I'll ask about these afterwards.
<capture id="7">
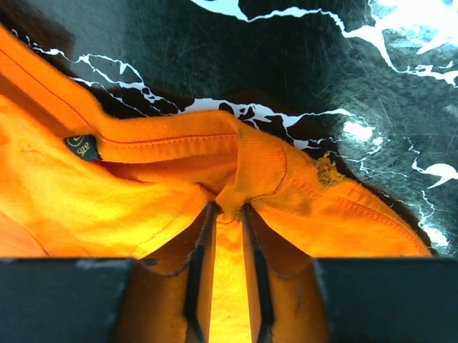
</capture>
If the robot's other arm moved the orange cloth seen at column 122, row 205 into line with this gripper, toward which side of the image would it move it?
right
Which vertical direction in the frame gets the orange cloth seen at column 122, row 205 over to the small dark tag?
up
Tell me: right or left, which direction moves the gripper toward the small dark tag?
left
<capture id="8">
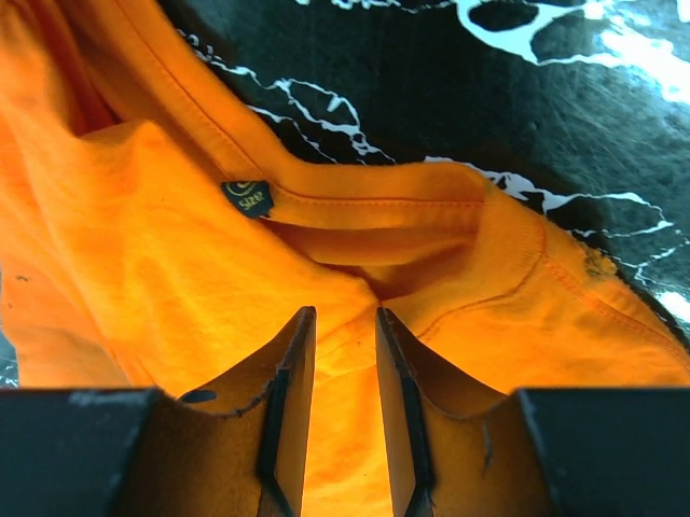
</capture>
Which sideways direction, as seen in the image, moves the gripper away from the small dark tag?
right
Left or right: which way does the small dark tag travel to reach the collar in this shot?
right
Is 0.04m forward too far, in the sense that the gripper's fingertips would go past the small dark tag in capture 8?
Yes.
